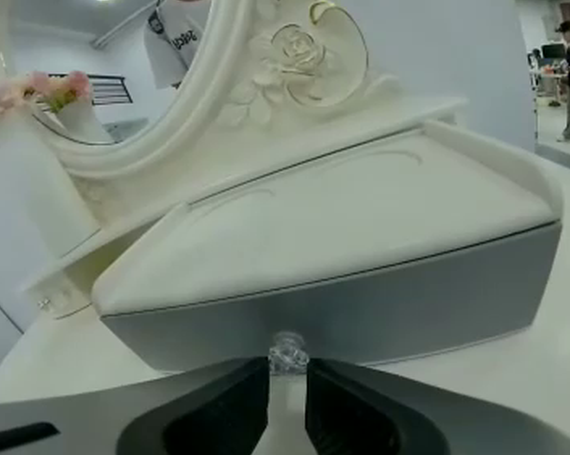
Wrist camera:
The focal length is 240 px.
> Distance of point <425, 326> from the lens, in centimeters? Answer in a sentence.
Point <425, 326> appears at a camera distance of 9 centimeters.
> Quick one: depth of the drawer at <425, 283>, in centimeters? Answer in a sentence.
Along the camera's viewing axis, the drawer at <425, 283> is 8 centimeters out.
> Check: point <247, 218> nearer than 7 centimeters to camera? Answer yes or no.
no
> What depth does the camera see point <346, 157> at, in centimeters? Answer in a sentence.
The estimated depth of point <346, 157> from the camera is 19 centimeters.
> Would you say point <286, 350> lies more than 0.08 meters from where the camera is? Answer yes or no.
yes
